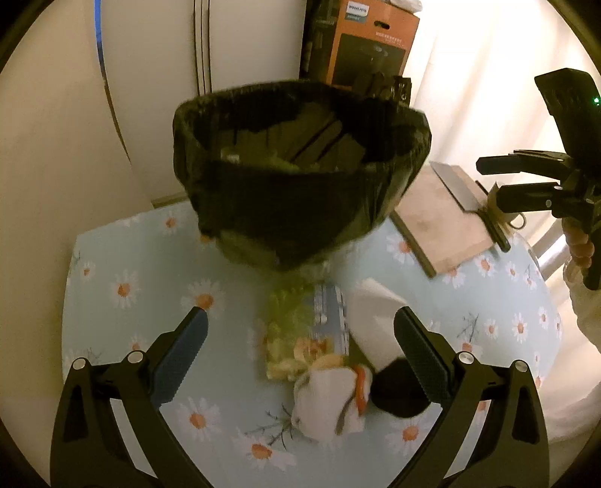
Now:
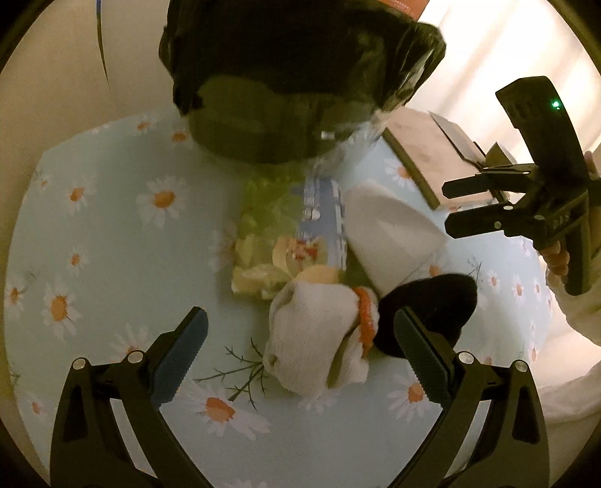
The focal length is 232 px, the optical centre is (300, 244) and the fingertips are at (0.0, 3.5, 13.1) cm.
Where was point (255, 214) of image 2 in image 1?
[278, 322]
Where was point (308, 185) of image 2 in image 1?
[317, 295]
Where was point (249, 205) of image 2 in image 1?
[273, 317]
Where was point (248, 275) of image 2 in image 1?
[277, 367]
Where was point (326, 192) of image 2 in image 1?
[331, 298]
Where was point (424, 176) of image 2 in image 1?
[422, 247]
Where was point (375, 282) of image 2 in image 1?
[371, 361]
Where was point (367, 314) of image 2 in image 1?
[361, 389]
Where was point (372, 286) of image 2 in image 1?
[368, 364]
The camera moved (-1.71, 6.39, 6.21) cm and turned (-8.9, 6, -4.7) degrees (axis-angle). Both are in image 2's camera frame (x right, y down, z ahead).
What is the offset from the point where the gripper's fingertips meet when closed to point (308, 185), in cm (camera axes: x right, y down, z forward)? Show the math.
Match in image 1: (317, 295)
Lens distortion: small
Without the rotation = (317, 295) rotated by (8.9, -6, 4.7) degrees = (290, 258)
Parallax in y = 258 - 185 = 73 px
Pixels from centre = 258 - 244 = 14 px
Depth = (focal length * move down - pixels from centre * move ahead) / parallax = (232 * 6.39 - 14 * 6.21) / 73 = (1482.48 - 86.94) / 73 = 1395.54 / 73 = 19.1 cm
Right of the camera = (x - centre x) * depth / focal length = (308 - 300) * 19.1 / 232 = 0.7 cm
Down from the camera = (y - centre y) * depth / focal length = (185 - 244) * 19.1 / 232 = -4.9 cm
Offset = (right, down, depth) - fingertips = (0.7, -4.9, 19.1) - (0.0, 3.5, 13.1) = (0.7, -8.4, 6.0) cm
Would closing now pinch that exact spot? no
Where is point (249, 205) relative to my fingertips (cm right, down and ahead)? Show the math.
Match in image 1: (273, 317)
Lens distortion: small
Without the rotation = (273, 317) rotated by (8.9, -6, 4.7) degrees = (245, 277)
Parallax in y = 277 - 205 = 72 px
Pixels from centre = 277 - 244 = 33 px
Depth = (focal length * move down - pixels from centre * move ahead) / parallax = (232 * 6.39 - 33 * 6.21) / 72 = (1482.48 - 204.93) / 72 = 1277.55 / 72 = 17.7 cm
Right of the camera = (x - centre x) * depth / focal length = (249 - 300) * 17.7 / 232 = -3.9 cm
Down from the camera = (y - centre y) * depth / focal length = (205 - 244) * 17.7 / 232 = -3.0 cm
Offset = (right, down, depth) - fingertips = (-3.9, -3.0, 17.7) - (0.0, 3.5, 13.1) = (-3.9, -6.5, 4.6) cm
Would closing now pinch that exact spot? no
